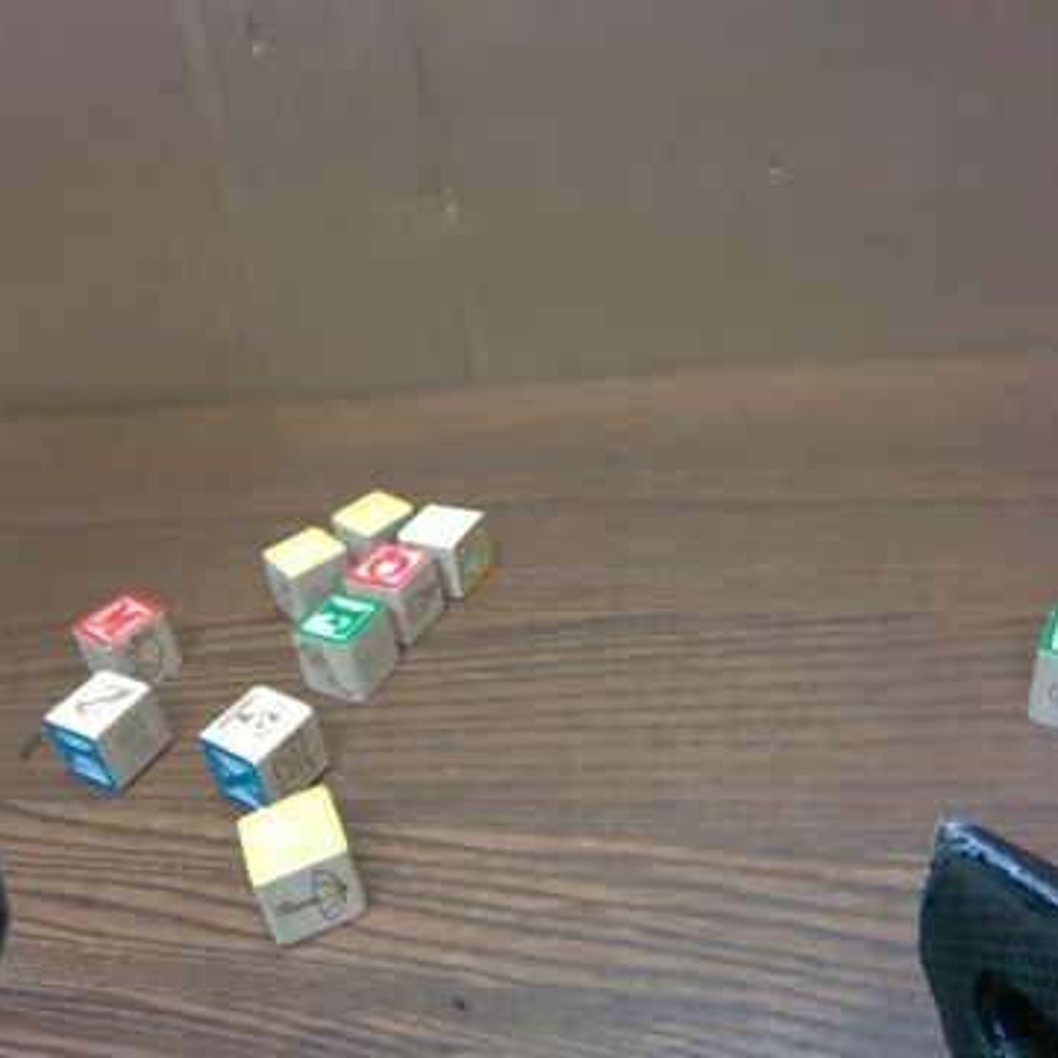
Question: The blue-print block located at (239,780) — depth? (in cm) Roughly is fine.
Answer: 34 cm

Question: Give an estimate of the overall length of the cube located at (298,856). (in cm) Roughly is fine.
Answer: 4 cm

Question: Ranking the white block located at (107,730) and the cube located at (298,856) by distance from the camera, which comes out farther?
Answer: the white block

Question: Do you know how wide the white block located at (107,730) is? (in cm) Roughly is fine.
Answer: 4 cm

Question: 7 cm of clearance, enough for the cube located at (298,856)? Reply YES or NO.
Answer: YES

